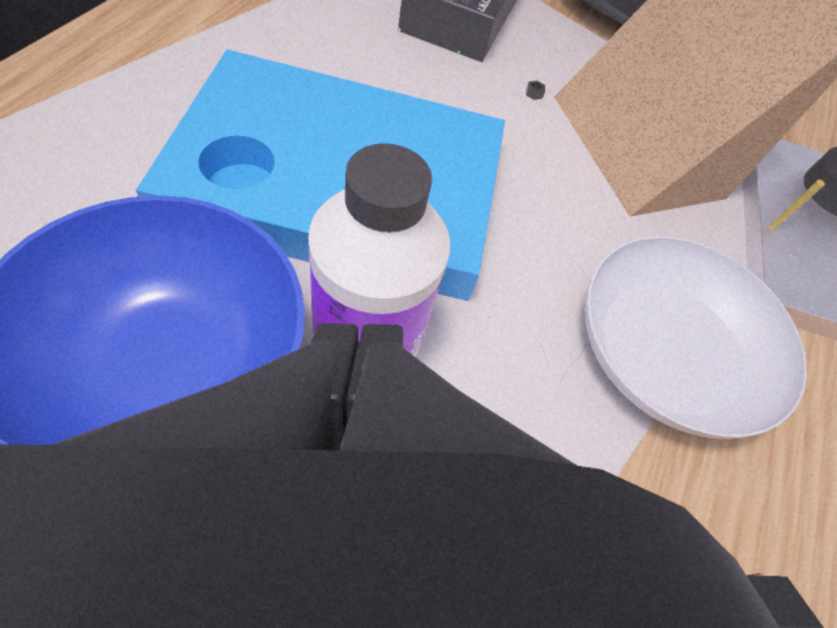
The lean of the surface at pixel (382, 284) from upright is 33 deg.
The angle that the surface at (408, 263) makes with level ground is 56 deg.
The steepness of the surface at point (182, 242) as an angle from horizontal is 54 deg.
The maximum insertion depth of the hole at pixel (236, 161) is 0.022 m.
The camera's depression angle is 59 deg.
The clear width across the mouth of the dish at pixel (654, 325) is 0.117 m.
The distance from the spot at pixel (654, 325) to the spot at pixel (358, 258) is 0.196 m.
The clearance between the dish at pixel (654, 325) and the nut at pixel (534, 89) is 0.150 m.
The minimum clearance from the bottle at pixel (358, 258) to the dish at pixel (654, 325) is 0.084 m.
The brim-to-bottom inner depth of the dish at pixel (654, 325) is 0.023 m.
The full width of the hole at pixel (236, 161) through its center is 0.040 m.
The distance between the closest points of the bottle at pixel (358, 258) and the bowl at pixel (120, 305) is 0.004 m.
